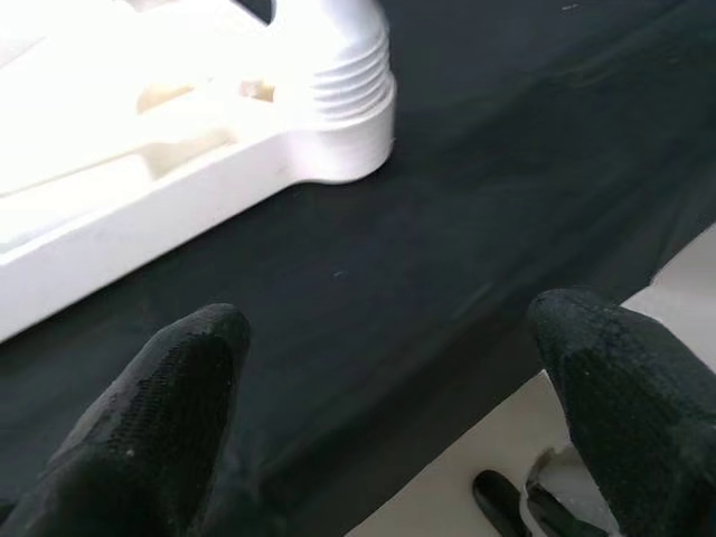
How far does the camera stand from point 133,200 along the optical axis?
198 millimetres

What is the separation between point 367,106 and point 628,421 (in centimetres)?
18.3

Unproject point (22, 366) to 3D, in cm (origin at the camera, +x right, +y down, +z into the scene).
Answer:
(-15.2, 4.5, 20.4)

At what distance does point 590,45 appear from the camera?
0.990ft

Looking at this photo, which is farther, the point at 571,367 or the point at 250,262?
the point at 250,262

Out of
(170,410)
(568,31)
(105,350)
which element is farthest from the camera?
(568,31)

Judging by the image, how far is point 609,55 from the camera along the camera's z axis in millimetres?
294

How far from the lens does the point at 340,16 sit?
0.186 m

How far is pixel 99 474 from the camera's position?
5.6 centimetres

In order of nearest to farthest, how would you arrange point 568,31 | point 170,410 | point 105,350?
point 170,410 < point 105,350 < point 568,31

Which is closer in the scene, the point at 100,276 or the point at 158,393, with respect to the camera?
the point at 158,393

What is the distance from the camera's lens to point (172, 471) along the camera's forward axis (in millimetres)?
64

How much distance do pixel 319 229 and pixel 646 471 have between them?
0.615ft

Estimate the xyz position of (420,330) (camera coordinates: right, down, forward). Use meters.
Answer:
(0.026, 0.029, 0.204)

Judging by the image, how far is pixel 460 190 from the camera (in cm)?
24.3

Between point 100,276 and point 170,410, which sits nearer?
point 170,410

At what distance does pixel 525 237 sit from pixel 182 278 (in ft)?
0.556

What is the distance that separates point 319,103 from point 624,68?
0.207 meters

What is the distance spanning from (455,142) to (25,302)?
229 millimetres

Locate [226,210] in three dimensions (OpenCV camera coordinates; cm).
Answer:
(-6.9, -2.8, 23.4)

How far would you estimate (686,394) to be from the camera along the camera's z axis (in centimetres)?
6.1

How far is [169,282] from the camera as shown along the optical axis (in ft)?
0.733

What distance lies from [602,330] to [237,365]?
6.8 cm
